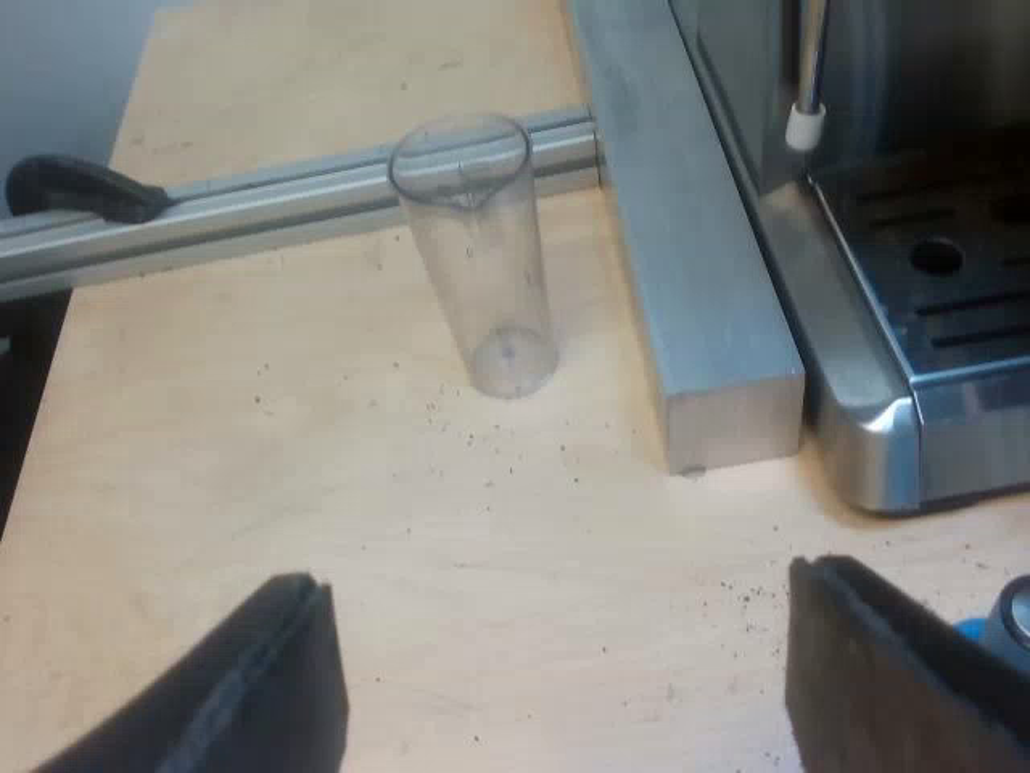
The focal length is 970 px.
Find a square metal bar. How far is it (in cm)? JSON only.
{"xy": [692, 290], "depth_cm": 38.0}
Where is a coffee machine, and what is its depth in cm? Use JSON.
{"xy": [934, 274], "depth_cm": 36.6}
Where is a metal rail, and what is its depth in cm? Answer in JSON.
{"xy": [242, 210], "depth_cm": 49.6}
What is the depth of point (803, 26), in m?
0.348
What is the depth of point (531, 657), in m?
0.347
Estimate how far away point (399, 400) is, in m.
0.431
